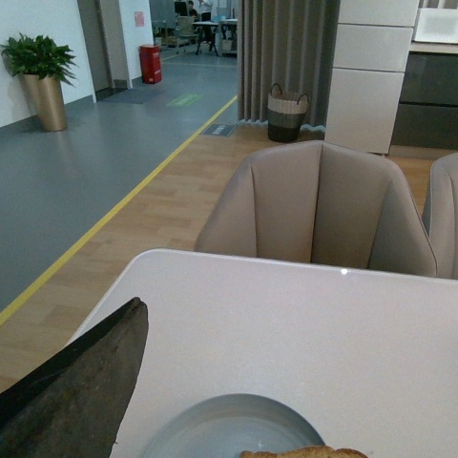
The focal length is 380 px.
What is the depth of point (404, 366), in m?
0.52
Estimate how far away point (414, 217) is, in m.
0.74
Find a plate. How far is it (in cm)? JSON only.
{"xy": [226, 425], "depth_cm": 43.0}
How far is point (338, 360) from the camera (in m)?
0.53
